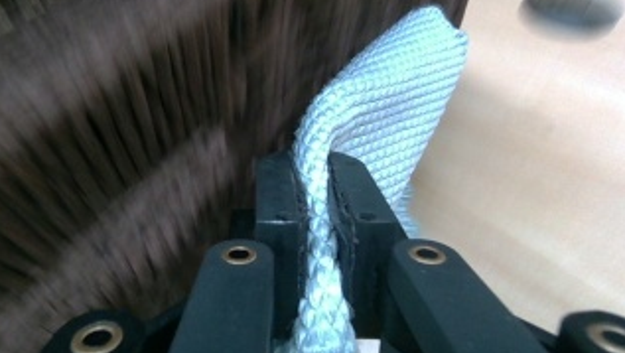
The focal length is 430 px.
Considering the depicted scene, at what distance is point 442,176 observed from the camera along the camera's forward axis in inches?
7.73

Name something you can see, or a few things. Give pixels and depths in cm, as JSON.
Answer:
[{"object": "pale cloth", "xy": [385, 109], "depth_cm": 13.3}]

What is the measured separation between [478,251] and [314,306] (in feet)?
0.37

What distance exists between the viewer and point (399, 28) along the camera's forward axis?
152mm

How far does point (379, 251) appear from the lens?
3.16 inches

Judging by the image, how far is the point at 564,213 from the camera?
184mm

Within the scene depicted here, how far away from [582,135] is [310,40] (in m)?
0.15

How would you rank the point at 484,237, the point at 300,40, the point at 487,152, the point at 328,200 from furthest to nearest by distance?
the point at 487,152 → the point at 484,237 → the point at 300,40 → the point at 328,200

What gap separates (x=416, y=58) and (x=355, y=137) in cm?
3.6

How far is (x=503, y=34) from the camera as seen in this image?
0.824ft

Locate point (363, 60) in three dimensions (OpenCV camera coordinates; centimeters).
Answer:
(1.6, -3.7, 13.6)

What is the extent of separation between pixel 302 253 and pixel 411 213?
109mm

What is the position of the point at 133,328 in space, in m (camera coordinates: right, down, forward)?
(-0.025, 0.021, 0.057)

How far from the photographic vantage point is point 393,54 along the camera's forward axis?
139 mm

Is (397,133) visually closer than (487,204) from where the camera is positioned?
Yes

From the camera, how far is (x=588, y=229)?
18.0cm

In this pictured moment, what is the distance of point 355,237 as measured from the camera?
7.9 centimetres

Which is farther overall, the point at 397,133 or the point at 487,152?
the point at 487,152
